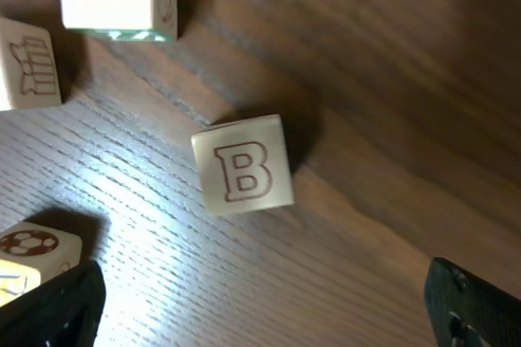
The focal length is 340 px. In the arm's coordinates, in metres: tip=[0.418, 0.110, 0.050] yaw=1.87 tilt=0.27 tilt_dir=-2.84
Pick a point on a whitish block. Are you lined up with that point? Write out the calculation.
Whitish block: at (32, 253)
Going straight down, the gripper lands at: (258, 221)
Error right in the image ≈ -0.090 m
Error up in the image ≈ -0.008 m
Image right, in the arm's axes = (cos(yaw), sin(yaw)) = (cos(1.87), sin(1.87)) = (-0.295, 0.956)
Image up, in the arm's axes = (-sin(yaw), cos(yaw)) = (-0.956, -0.295)
Move = error right × image right + error up × image up = -0.090 × (-0.295, 0.956) + (-0.008) × (-0.956, -0.295) = (0.034, -0.084) m
Goal = tip + move = (0.418, 0.110) + (0.034, -0.084) = (0.452, 0.026) m
Distance to move = √(0.034² + (-0.084)²) = 0.091 m
Lined up (within 0.02 m)? 0.091 ≥ 0.02, so no
